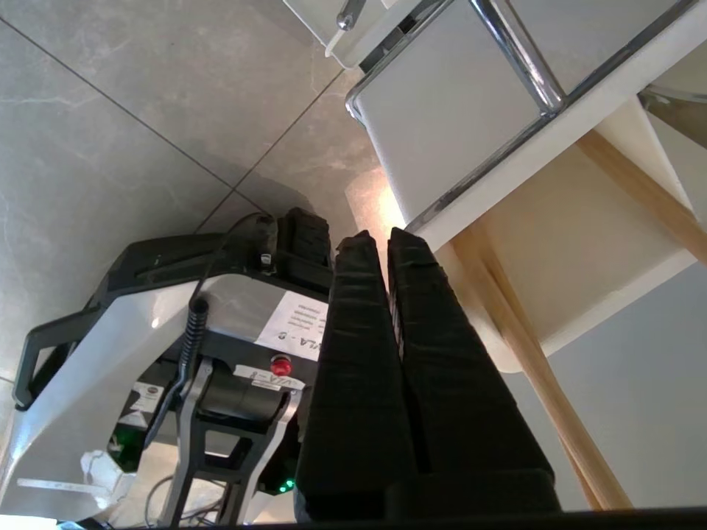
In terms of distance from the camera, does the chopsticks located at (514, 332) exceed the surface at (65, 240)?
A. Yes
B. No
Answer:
B.
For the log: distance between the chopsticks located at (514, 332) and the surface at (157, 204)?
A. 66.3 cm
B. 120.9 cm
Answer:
A.
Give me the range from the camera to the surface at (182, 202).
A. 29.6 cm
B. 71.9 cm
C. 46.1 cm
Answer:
B.
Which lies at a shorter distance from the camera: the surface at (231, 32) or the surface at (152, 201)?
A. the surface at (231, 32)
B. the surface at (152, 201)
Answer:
A.
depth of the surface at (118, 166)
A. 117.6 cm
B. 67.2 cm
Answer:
B.
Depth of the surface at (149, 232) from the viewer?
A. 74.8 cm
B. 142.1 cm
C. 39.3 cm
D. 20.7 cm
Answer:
A.
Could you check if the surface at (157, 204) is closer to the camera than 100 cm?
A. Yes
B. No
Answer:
A.
